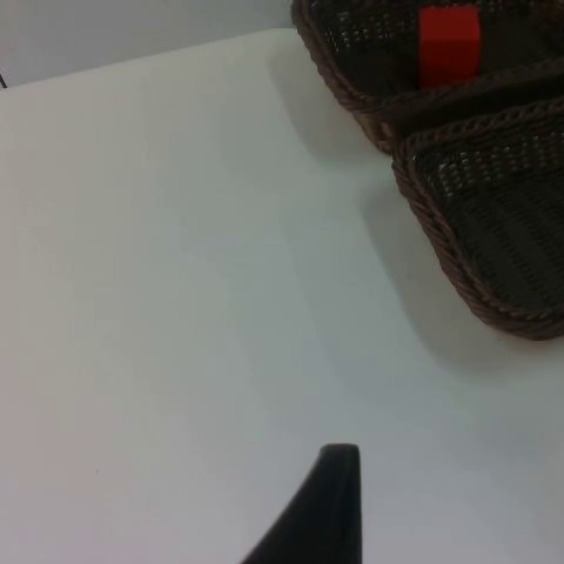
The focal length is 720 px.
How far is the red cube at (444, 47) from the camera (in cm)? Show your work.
Physical span ≈ 4.9 cm
Edges: (420, 47), (479, 47)
Span in pixels = 479 − 420 = 59 px
Distance from the camera = focal length × physical span ÷ span in pixels = 720 × 4.9 ÷ 59 = 59.8 cm
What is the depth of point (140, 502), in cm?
41.6
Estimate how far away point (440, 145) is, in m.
0.526
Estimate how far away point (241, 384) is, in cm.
46.6
